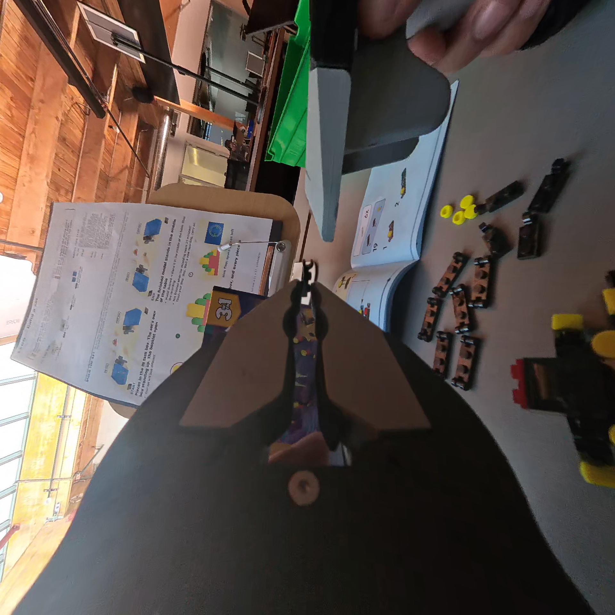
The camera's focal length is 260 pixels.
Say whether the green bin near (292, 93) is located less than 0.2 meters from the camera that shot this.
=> no
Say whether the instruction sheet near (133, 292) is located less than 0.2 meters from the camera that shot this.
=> no
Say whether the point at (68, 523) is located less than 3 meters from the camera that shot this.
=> no
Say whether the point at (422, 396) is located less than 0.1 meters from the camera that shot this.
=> yes
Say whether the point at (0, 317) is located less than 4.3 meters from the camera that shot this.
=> yes
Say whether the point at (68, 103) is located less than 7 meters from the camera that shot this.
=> yes
